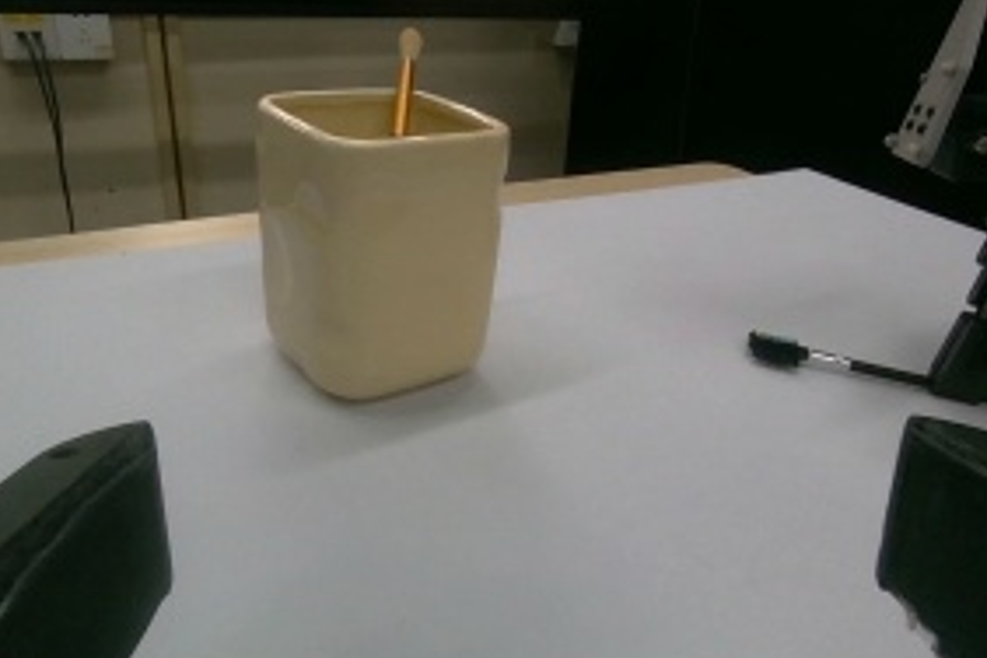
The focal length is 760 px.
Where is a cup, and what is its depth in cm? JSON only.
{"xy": [379, 201], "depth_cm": 26.9}
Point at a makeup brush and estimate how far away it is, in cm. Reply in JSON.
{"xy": [407, 40], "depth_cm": 33.1}
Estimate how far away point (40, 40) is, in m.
1.225
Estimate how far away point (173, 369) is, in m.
0.335
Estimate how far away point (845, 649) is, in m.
0.230
